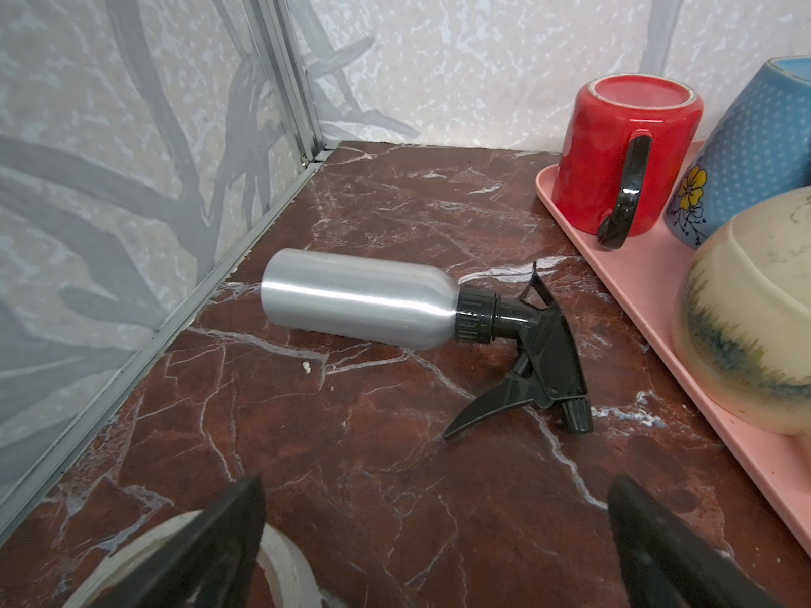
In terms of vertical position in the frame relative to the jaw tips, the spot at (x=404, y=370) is further up.
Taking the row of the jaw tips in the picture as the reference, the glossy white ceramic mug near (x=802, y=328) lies above it.
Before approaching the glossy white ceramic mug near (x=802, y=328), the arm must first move 0.143 meters to the right and 0.020 meters up.
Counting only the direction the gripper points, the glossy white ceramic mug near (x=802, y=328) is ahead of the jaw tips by 0.052 meters.
